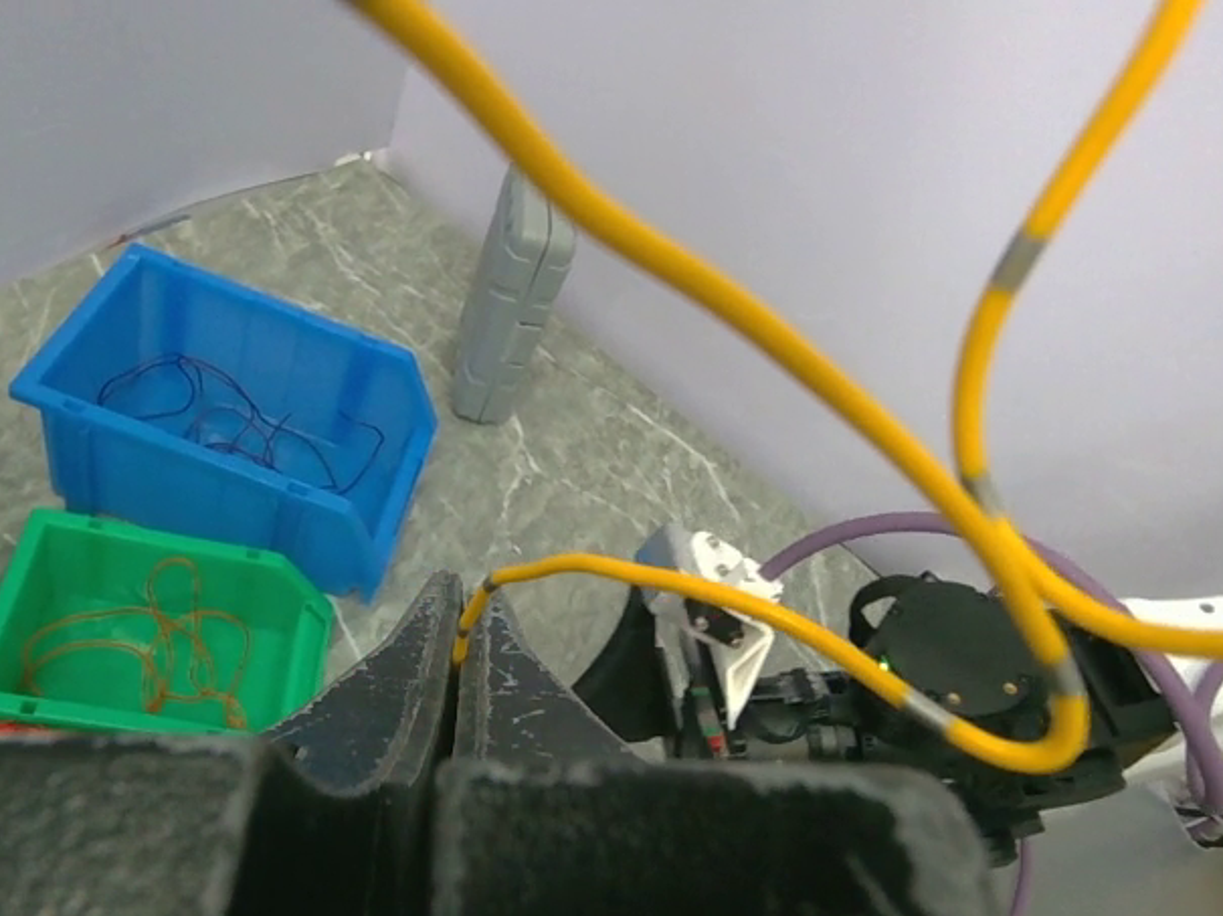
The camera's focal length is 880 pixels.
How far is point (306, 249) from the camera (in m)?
0.811
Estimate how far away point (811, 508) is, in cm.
84.3
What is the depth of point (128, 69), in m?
0.639
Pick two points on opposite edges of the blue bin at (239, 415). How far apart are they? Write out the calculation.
Physical span ≈ 24.7 cm
Edge pixels: (37, 354), (412, 486)
Span in pixels = √((412 − 37)² + (486 − 354)²) = 398 px
